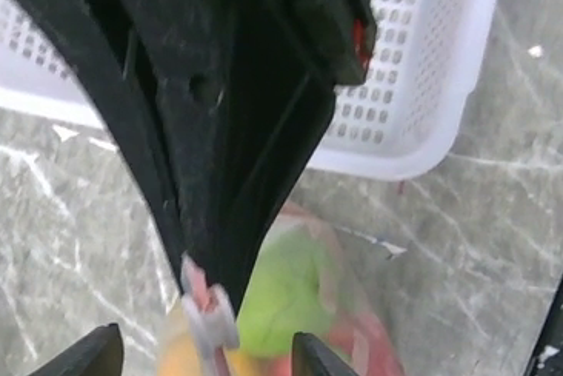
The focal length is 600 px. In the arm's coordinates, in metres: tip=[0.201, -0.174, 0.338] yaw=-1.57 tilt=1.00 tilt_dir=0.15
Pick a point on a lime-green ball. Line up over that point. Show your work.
Lime-green ball: pixel (269, 330)
Spot straight below the gripper: (323, 339)
Gap right in the image ≈ -0.013 m
Gap up in the image ≈ 0.005 m
Image right, in the arm's axes = (cos(yaw), sin(yaw)) = (cos(-1.57), sin(-1.57)) = (0.001, -1.000)
Image up, in the arm's axes = (-sin(yaw), cos(yaw)) = (1.000, 0.001)
Move = gap right × image right + gap up × image up = -0.013 × (0.001, -1.000) + 0.005 × (1.000, 0.001) = (0.005, 0.013) m
Goal = tip + move = (0.201, -0.174) + (0.005, 0.013) = (0.206, -0.161) m
Distance to move = √(0.005² + 0.013²) = 0.014 m
Lined up before the move (within 0.02 m)? 0.014 < 0.02, so yes
